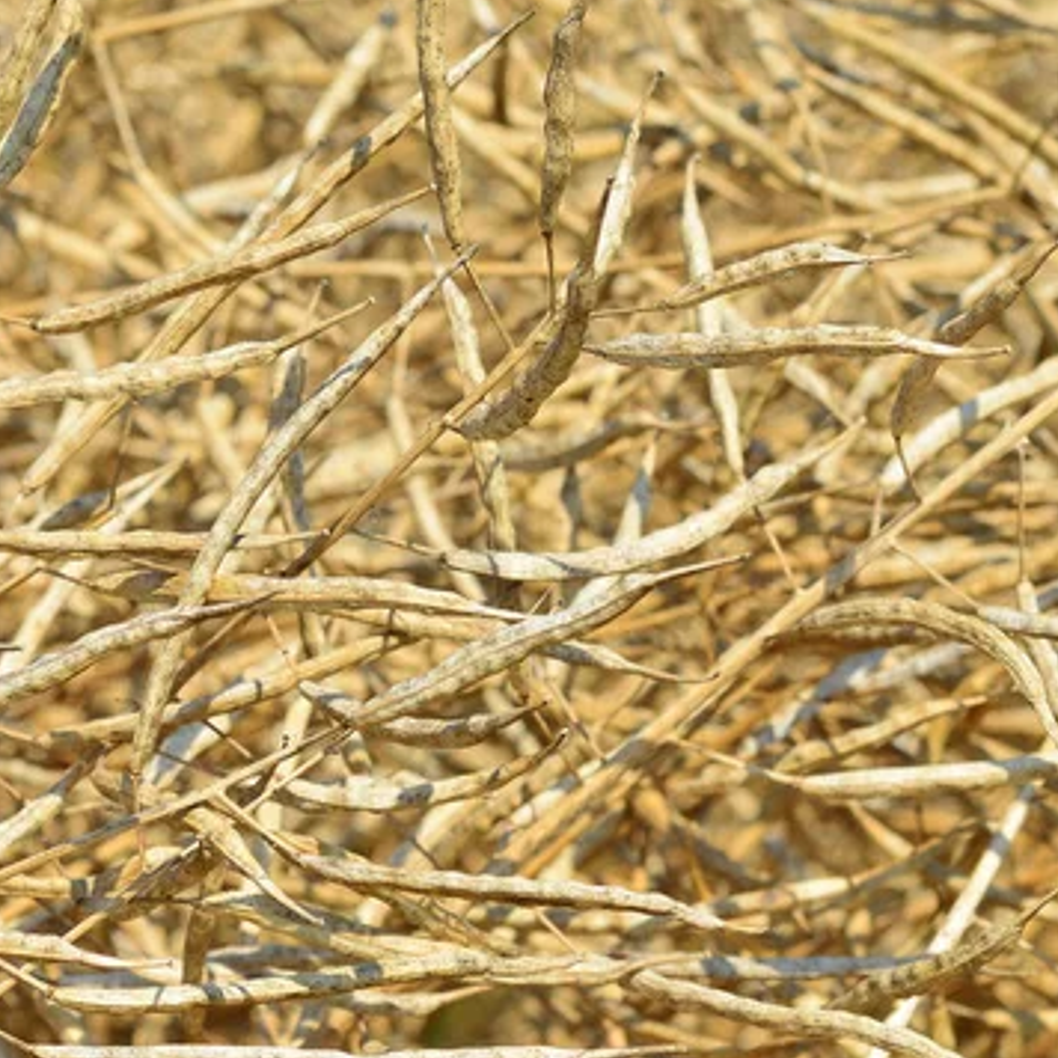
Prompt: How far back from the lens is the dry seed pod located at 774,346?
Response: Looking through the camera, the dry seed pod located at 774,346 is about 49.8 cm away.

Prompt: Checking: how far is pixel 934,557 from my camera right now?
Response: From where the picture was taken, pixel 934,557 is about 64.3 cm away.

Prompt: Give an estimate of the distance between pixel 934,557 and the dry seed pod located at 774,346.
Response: The 3D distance between pixel 934,557 and the dry seed pod located at 774,346 comes to 15.5 cm.

